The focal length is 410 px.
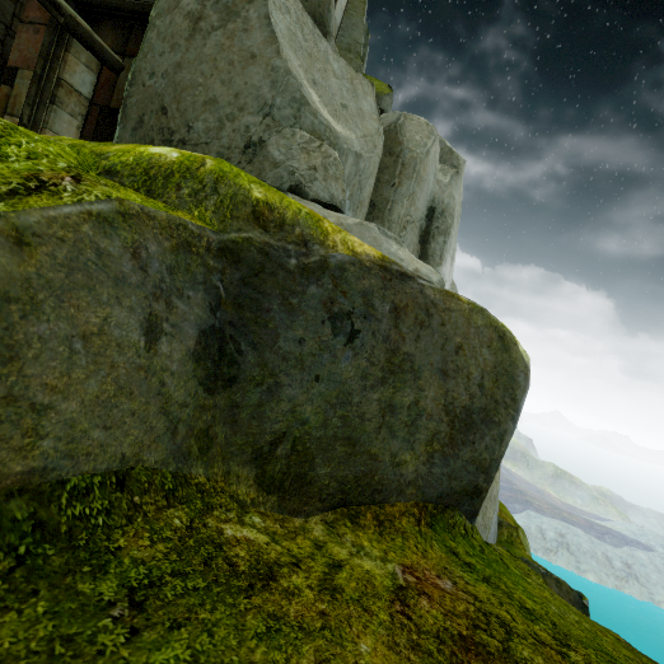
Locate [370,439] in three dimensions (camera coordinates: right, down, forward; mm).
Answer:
(171, 462, 1692)

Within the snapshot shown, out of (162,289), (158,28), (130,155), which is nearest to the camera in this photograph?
(162,289)

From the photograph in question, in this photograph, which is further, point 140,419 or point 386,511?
point 386,511

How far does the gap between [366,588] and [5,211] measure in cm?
128

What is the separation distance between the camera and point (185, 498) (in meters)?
1.18

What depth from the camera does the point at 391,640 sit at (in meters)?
0.98

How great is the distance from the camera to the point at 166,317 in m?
1.23

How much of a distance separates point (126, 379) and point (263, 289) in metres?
0.64

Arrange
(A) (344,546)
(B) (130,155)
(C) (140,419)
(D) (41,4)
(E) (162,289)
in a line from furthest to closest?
(D) (41,4)
(B) (130,155)
(A) (344,546)
(E) (162,289)
(C) (140,419)

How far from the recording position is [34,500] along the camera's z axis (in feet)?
2.79

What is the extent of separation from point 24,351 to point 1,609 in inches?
18.2

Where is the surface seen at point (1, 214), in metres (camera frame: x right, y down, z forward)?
(-0.64, -0.23, 0.87)

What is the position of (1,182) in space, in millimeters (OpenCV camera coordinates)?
(-701, -314, 956)

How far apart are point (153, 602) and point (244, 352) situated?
85 cm

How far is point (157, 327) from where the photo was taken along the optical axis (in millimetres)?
1199

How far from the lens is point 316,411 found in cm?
161

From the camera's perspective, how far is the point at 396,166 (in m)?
11.8

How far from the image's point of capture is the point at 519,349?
2268 mm

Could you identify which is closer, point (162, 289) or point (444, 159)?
point (162, 289)

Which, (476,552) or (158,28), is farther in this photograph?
(158,28)

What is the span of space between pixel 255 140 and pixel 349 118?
2910mm

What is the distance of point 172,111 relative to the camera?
26.8 feet

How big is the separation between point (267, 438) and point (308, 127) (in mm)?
7562
